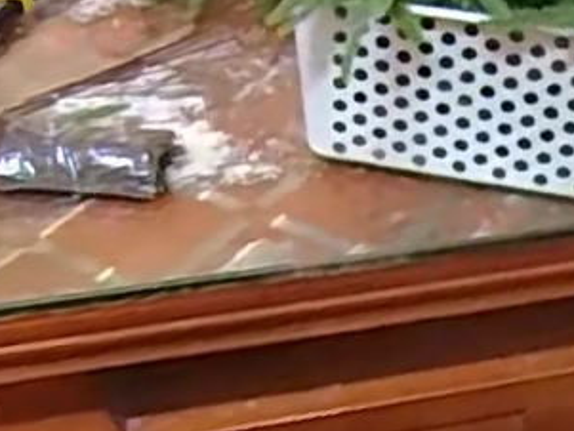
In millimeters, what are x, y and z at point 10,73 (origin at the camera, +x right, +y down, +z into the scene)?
(-185, -95, 772)

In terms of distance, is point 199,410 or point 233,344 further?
point 199,410

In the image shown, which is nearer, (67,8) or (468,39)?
(468,39)

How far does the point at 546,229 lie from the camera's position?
0.626 meters

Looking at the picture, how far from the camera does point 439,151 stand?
0.638 metres

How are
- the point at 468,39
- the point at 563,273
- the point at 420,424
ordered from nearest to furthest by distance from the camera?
the point at 468,39 < the point at 563,273 < the point at 420,424

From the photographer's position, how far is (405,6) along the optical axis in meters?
0.575

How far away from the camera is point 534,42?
0.569 meters

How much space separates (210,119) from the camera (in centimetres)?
70.8

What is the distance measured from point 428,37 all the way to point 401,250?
4.49 inches

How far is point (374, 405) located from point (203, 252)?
0.583 ft

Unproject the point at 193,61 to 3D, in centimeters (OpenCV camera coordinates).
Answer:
(-6.2, -10.2, 76.5)

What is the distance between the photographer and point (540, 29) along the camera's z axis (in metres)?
0.562

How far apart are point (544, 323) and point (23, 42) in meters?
0.402

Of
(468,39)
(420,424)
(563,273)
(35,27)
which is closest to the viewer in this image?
(468,39)

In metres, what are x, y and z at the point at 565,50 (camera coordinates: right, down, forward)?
(0.138, -0.082, 0.565)

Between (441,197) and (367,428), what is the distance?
0.174 meters

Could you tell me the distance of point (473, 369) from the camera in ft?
2.369

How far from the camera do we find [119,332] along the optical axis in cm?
60.6

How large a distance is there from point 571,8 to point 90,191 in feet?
0.910

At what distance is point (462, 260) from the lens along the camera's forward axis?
0.624 metres

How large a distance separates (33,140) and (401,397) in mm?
274

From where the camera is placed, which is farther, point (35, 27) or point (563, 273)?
point (35, 27)
